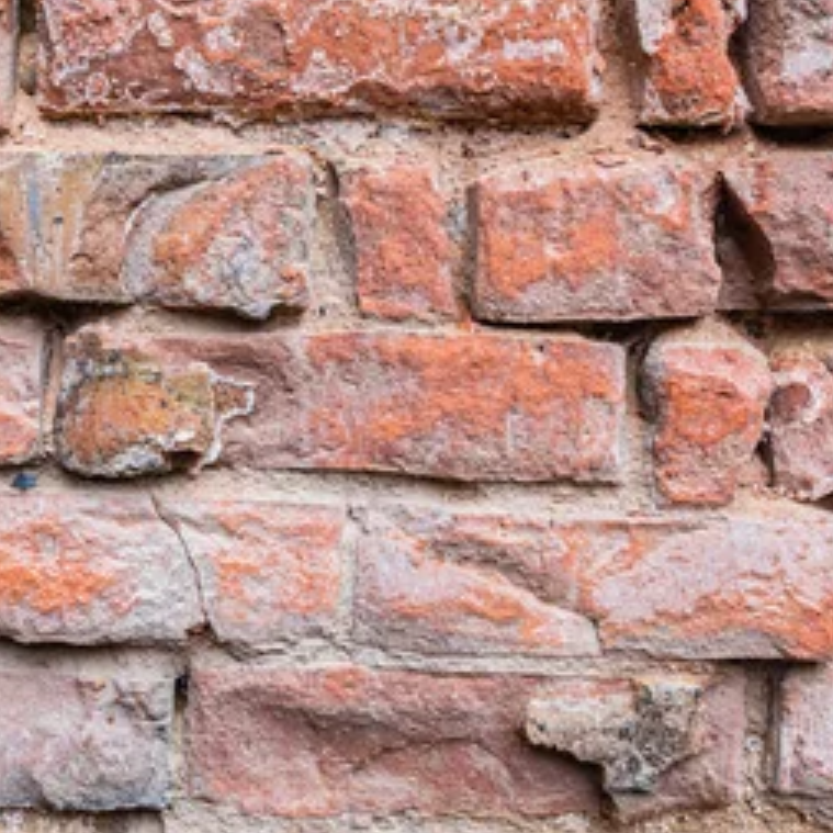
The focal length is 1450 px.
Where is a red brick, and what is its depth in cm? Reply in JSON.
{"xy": [406, 400], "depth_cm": 64.0}
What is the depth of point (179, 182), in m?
0.635
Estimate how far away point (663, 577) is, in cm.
64.2
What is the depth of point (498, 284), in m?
0.637
